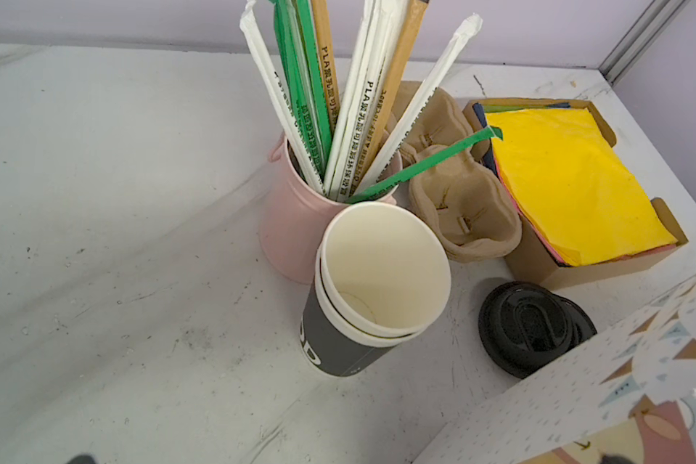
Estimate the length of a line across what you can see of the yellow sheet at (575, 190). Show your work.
Real span ≈ 19.2 cm
Edge pixels: (519, 110), (622, 256)
Span in pixels = sqrt((622 - 519)^2 + (256 - 110)^2) = 179 px
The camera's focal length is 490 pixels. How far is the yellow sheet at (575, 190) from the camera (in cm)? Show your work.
Depth = focal length * real span / span in pixels = 490 * 19.2 / 179 = 52.6 cm
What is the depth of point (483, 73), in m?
0.708
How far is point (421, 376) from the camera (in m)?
0.417
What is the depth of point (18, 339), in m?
0.337
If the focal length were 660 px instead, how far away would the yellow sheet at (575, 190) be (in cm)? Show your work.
Depth = focal length * real span / span in pixels = 660 * 19.2 / 179 = 70.8 cm
